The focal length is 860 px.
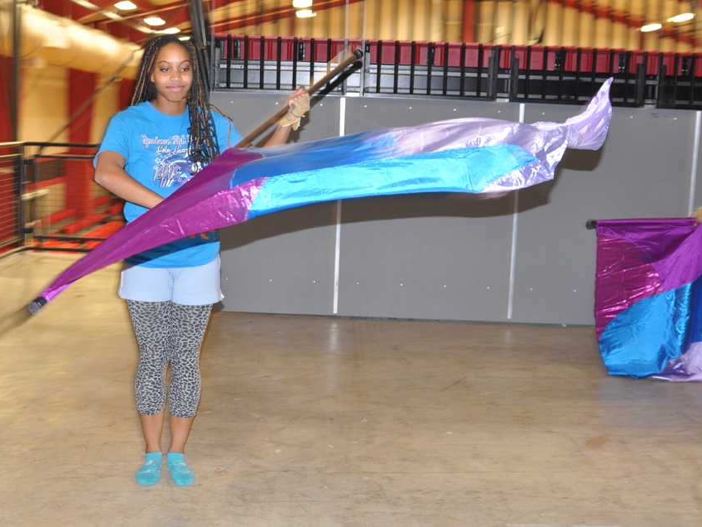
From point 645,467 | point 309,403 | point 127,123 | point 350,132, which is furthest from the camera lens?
point 350,132

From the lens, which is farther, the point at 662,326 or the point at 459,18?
the point at 459,18

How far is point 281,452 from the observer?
3.28 meters

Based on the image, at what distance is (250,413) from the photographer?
3.73 m

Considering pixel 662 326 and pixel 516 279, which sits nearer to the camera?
pixel 662 326

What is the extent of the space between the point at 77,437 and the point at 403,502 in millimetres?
1349

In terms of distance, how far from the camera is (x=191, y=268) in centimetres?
279

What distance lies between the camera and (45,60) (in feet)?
28.2

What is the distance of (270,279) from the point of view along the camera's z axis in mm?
5643

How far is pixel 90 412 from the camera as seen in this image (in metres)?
3.66

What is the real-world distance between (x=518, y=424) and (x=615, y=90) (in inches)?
114

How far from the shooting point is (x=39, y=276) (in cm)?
683

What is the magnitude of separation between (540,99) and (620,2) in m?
1.47

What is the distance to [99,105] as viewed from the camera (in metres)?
13.4

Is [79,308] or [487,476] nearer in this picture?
[487,476]

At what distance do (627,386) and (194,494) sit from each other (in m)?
2.38

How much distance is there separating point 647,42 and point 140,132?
14.6 feet

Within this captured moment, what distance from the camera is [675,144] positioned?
5607mm

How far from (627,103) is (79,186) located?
20.5 feet

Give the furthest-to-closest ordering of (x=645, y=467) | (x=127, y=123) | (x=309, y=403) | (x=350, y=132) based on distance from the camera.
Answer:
(x=350, y=132) → (x=309, y=403) → (x=645, y=467) → (x=127, y=123)

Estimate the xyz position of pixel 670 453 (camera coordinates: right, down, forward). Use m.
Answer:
(1.26, 0.75, 3.38)

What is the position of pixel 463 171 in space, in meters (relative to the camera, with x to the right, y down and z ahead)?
(0.33, -0.27, 2.53)

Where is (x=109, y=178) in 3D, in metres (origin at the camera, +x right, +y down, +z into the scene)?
(-0.73, -0.26, 2.57)
